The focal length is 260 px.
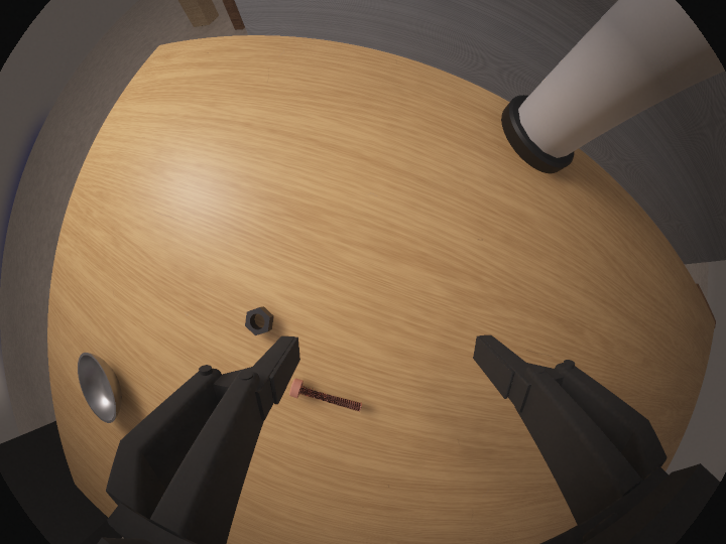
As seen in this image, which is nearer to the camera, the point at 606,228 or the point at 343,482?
the point at 343,482

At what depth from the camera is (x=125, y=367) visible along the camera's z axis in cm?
18.0

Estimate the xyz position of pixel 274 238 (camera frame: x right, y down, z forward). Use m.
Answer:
(-0.069, -0.026, 0.193)

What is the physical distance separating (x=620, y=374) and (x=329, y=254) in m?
0.391

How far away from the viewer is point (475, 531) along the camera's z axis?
0.592ft

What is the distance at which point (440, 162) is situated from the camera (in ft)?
0.659

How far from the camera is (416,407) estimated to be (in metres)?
0.189

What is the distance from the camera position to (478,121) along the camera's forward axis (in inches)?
8.08

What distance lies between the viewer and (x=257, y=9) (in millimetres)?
305

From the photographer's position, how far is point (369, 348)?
191 mm

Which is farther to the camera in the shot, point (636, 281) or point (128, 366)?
point (636, 281)

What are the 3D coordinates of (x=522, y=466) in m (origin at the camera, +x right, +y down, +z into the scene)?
(0.176, 0.215, 0.187)

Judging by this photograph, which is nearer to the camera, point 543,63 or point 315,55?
point 315,55

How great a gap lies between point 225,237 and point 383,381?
0.569ft

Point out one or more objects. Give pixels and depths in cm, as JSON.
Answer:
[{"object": "nut", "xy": [252, 320], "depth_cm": 18.4}, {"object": "bolt", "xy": [308, 391], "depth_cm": 17.7}, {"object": "bowl", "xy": [100, 387], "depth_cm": 17.1}]

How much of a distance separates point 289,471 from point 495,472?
8.17 inches

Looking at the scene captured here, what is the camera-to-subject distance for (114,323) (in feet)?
0.599

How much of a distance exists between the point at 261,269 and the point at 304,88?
0.178 meters
